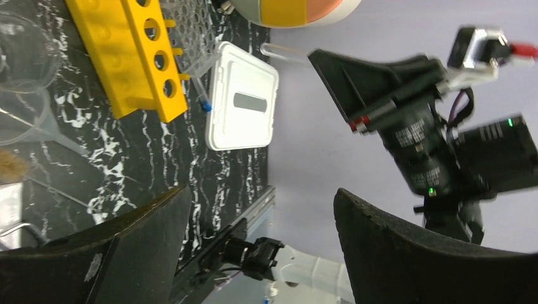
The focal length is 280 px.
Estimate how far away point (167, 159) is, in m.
0.45
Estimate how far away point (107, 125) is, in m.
0.35
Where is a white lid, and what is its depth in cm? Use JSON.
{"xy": [243, 88], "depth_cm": 61.0}
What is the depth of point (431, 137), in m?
0.28
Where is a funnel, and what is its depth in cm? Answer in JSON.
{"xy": [28, 125], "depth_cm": 27.0}
